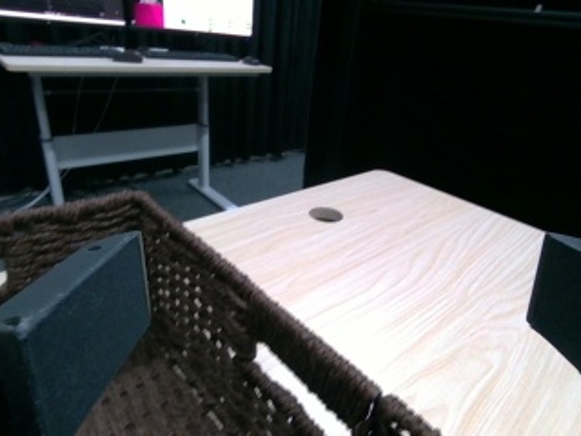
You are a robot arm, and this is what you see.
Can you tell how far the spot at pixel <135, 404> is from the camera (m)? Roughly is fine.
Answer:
about 0.27m
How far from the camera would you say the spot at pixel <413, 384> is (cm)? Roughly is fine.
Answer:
about 31cm
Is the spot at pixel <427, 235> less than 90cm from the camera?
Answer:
yes
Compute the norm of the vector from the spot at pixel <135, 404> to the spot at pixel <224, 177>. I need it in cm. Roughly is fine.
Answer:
about 234cm
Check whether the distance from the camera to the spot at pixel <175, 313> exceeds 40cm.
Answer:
no
